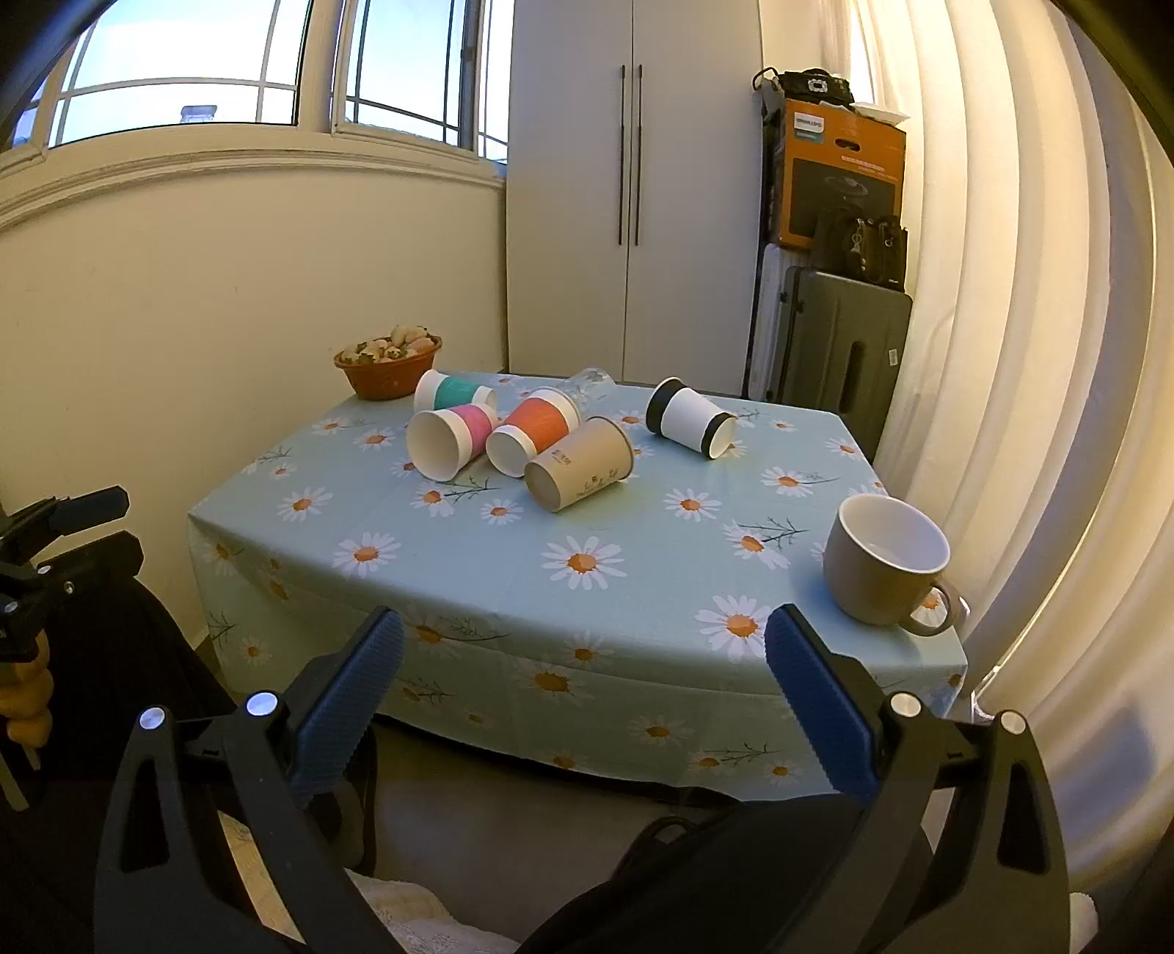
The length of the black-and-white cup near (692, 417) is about 10.7 cm.
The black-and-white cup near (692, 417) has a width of 6.4 cm.
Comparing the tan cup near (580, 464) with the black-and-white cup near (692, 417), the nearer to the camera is the tan cup.
